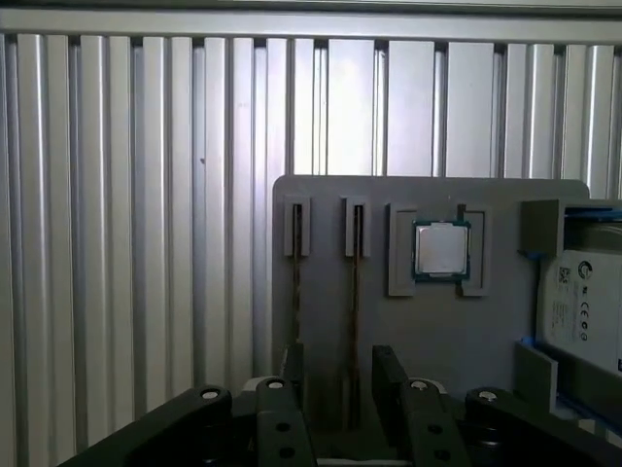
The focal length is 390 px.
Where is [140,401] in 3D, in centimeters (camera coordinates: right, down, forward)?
(-11.6, 11.0, 25.7)

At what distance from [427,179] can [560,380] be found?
14.3 centimetres

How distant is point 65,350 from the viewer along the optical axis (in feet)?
0.84

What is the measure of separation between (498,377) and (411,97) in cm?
19.3

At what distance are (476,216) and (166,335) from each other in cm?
21.5

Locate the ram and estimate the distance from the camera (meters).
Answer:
(356, 293), 0.240 meters

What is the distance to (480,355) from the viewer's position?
0.25 meters

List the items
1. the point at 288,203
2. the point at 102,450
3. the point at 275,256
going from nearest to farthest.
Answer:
the point at 102,450
the point at 288,203
the point at 275,256

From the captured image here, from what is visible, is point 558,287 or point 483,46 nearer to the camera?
point 558,287

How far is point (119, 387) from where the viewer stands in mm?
257

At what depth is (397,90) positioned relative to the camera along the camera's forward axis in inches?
9.82

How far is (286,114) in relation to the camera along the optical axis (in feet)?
0.82

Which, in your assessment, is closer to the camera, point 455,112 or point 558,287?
point 558,287

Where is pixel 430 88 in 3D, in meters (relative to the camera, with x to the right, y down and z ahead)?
(0.077, -0.098, 0.250)

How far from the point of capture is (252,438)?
10.6 cm

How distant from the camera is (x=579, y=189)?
24.9 centimetres

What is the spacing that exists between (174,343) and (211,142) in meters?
0.14

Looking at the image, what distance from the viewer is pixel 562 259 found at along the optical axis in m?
0.22
